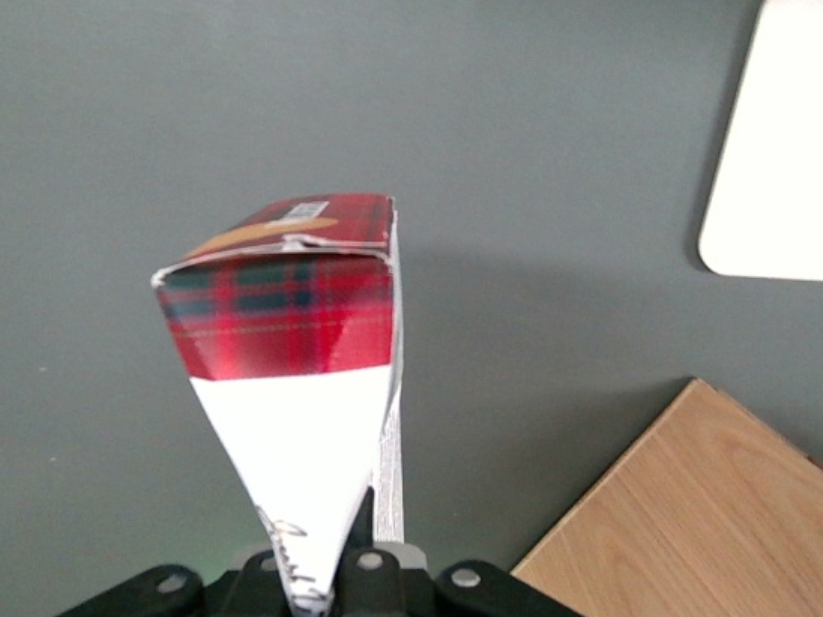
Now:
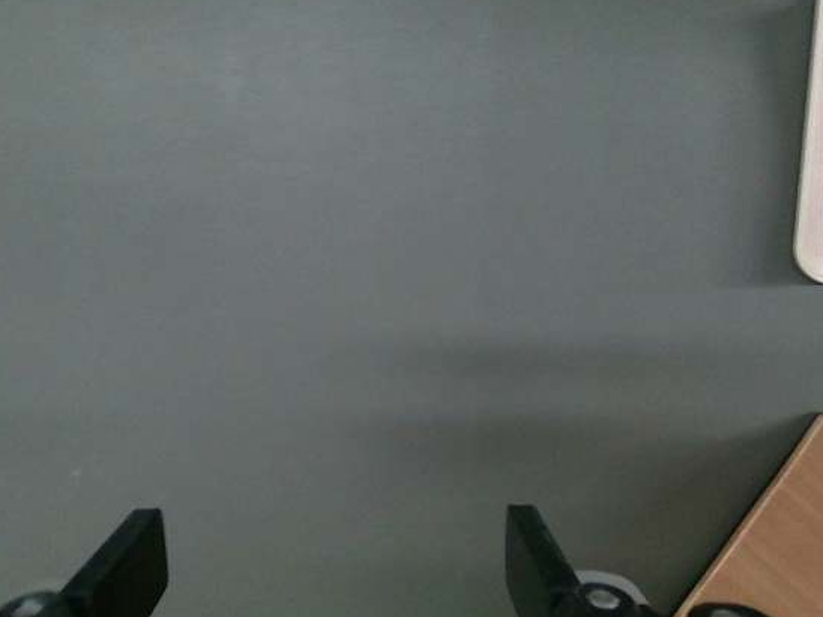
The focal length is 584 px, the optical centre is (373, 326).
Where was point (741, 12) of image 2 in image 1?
[692, 25]
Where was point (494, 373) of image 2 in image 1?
[435, 318]
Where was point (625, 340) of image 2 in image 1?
[549, 301]
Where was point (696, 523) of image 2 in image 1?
[583, 457]
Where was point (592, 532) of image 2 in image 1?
[498, 458]
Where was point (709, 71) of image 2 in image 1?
[657, 74]
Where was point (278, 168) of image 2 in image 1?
[258, 108]
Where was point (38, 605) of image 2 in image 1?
on the gripper
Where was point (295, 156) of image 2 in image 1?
[275, 99]
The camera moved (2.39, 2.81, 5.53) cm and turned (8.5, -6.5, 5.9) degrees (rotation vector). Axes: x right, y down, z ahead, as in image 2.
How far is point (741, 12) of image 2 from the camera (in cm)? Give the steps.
Same point in image 1: (692, 25)
Lens distortion: small
With the camera's turn undone = (692, 25) rotated by (-8.5, 6.5, -5.9) degrees = (729, 78)
Parallax in y = 78 − 12 = 66 px
Pixels from centre = 78 − 326 = -248 px
Depth = (focal length × move down − pixels from centre × move ahead) ÷ parallax = (584 × 2.81 − (-248) × 5.53) ÷ 66 = (1641.04 − (-1371.44)) ÷ 66 = 3012.48 ÷ 66 = 45.6 cm
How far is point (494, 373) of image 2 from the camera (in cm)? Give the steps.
Same point in image 1: (435, 318)
Lens distortion: small
With the camera's turn undone = (435, 318) rotated by (-8.5, 6.5, -5.9) degrees = (507, 396)
Parallax in y = 396 − 373 = 23 px
Pixels from centre = 396 − 326 = 70 px
Depth = (focal length × move down − pixels from centre × move ahead) ÷ parallax = (584 × 2.81 − 70 × 5.53) ÷ 23 = (1641.04 − 387.1) ÷ 23 = 1253.94 ÷ 23 = 54.5 cm
